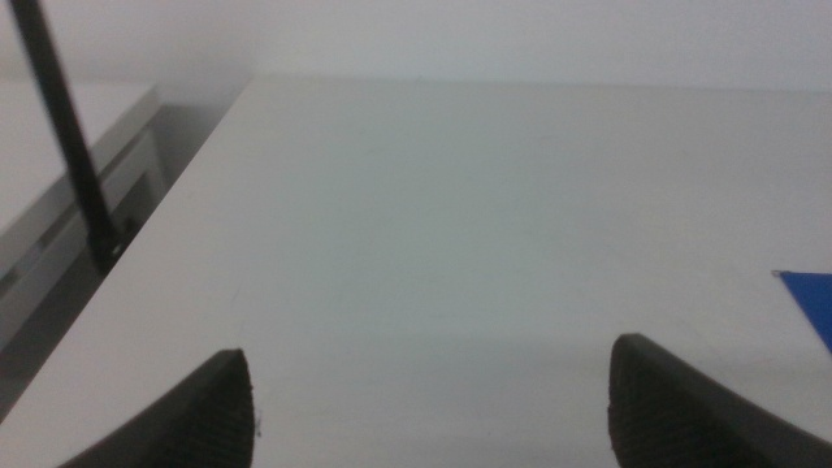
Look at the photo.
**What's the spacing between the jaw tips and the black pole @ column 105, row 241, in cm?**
The gap from the gripper tips to the black pole @ column 105, row 241 is around 40.6 cm.

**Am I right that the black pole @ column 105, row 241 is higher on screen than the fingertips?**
Yes.

